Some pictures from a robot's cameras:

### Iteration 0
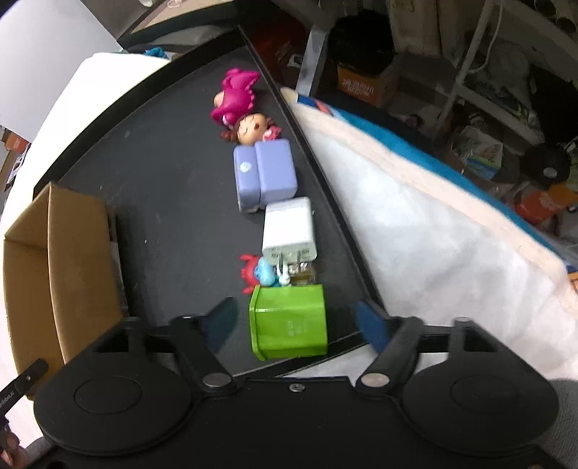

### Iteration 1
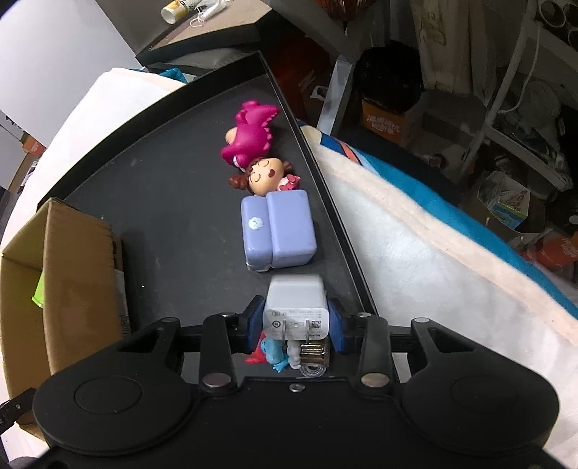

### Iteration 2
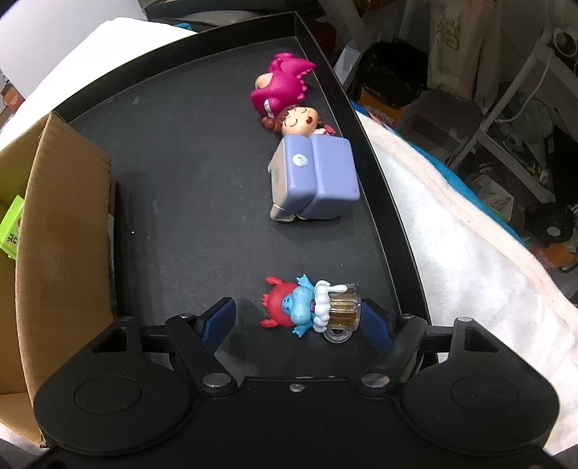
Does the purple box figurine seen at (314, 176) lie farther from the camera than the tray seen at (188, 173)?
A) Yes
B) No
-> B
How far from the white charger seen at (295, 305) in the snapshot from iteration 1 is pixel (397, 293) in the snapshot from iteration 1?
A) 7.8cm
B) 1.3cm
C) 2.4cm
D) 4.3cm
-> A
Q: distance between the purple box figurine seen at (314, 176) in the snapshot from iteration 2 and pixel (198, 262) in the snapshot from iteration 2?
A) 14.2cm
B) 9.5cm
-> B
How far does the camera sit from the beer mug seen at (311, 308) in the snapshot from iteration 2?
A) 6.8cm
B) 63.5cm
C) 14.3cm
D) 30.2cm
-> C
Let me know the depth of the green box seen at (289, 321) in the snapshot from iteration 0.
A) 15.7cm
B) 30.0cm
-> A
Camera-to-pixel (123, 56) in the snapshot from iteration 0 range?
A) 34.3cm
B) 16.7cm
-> A
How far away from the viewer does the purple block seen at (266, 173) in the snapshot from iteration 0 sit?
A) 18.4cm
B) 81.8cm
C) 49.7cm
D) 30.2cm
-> A
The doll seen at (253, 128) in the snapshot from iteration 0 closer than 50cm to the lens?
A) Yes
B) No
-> A
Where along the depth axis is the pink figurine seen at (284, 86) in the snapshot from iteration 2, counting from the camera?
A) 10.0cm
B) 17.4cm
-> B
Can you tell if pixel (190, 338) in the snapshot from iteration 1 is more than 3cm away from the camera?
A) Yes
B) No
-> A
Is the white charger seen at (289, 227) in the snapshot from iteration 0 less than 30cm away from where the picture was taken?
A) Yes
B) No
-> A
